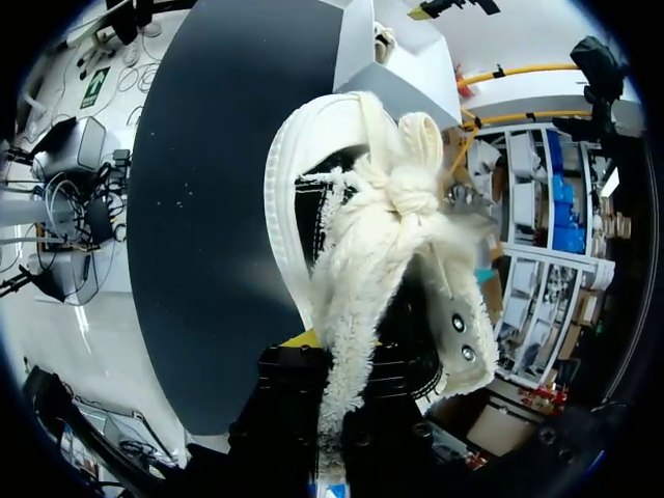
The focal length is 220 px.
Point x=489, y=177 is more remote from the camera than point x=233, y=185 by 54 in.
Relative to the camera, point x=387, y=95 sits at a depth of 15 in.
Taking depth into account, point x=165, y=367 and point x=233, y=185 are 15 in apart.
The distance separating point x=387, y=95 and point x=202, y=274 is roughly 20 in.
